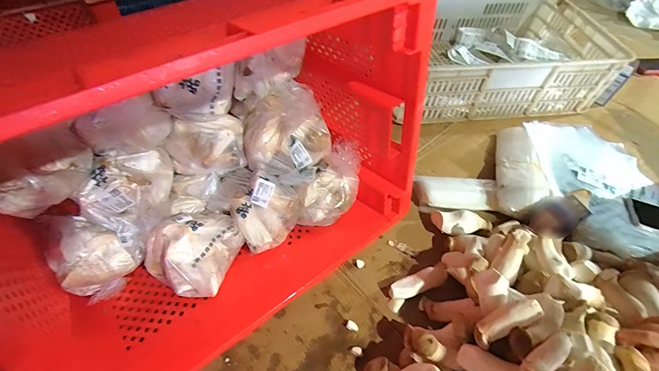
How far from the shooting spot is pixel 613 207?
0.697m

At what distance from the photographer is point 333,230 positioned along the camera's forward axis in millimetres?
641

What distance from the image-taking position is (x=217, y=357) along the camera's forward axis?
499 mm

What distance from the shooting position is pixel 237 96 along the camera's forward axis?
21.49 inches

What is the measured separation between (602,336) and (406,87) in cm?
43.6

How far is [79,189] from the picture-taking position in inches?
17.84

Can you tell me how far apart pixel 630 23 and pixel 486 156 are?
43.25 inches

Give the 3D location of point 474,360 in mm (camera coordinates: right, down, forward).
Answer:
(197, 238, 443)

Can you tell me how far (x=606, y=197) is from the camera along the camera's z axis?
709 millimetres

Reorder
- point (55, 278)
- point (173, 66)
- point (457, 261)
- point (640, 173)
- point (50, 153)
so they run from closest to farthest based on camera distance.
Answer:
point (173, 66) → point (50, 153) → point (55, 278) → point (457, 261) → point (640, 173)

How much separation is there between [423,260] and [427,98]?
39.2cm

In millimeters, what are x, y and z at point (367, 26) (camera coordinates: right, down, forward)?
(51, -215, 444)

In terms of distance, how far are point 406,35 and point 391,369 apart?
462 millimetres

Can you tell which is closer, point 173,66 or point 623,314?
point 173,66

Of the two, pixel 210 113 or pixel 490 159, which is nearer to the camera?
pixel 210 113

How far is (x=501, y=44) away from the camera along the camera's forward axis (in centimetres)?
98.7

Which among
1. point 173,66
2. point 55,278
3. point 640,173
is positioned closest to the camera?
point 173,66

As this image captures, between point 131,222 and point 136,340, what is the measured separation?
0.181 metres

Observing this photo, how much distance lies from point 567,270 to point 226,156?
1.859 ft

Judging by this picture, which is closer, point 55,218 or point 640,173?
point 55,218

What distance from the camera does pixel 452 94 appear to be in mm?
788

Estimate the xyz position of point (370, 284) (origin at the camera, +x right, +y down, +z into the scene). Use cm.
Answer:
(7.3, 17.9, 58.9)

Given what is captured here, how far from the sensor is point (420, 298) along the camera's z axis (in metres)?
0.569
